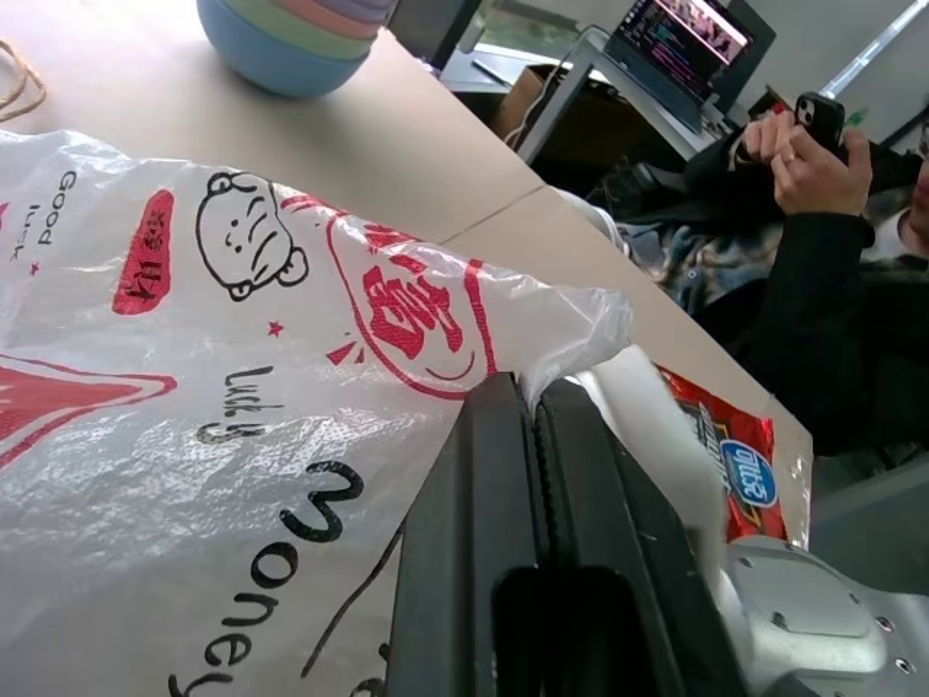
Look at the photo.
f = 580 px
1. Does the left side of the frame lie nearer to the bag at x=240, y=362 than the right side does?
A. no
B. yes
B. yes
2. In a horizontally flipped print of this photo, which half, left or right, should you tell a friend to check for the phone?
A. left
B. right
A. left
